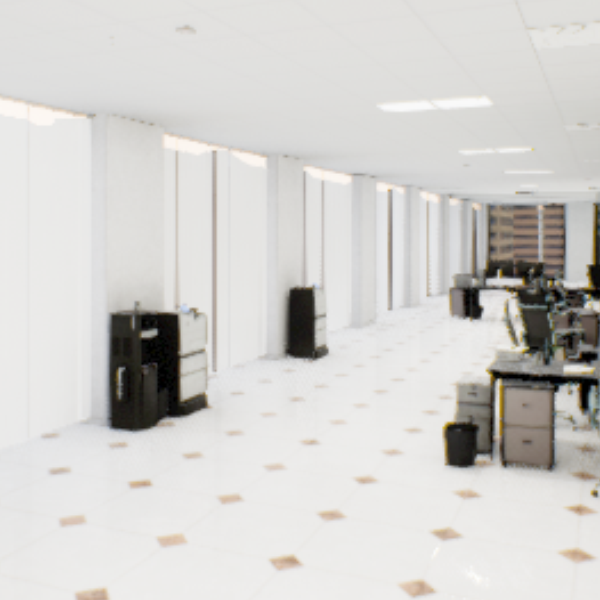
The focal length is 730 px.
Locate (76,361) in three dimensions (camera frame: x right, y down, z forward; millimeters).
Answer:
(-2207, 576, 7255)

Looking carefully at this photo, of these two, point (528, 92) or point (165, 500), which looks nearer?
point (165, 500)

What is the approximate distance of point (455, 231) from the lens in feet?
83.7

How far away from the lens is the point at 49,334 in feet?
24.2

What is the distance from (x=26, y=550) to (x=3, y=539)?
0.82 feet

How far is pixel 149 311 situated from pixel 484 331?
8.40 metres

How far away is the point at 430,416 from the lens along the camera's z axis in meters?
7.57

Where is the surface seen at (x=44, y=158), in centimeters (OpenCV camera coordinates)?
(-258, -145, 721)

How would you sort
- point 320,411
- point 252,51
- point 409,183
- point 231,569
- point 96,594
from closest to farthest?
point 96,594 < point 231,569 < point 252,51 < point 320,411 < point 409,183

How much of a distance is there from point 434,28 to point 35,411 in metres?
5.58

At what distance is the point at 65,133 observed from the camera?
7.09m

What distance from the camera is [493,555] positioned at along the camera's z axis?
4386mm

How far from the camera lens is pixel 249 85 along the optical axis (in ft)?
18.1

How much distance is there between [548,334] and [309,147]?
3813 mm

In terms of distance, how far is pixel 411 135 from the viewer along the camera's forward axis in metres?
8.48

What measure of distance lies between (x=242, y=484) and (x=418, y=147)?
5688 mm

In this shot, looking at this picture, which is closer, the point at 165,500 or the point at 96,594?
the point at 96,594

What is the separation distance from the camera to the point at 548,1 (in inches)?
138

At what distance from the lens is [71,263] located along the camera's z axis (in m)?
7.18

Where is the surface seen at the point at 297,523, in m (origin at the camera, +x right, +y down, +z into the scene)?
(-0.02, 1.40, 4.83)

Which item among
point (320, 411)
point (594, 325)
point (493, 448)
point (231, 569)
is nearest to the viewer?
point (231, 569)

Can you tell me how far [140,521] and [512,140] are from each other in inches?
254

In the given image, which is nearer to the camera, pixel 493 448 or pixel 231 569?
pixel 231 569
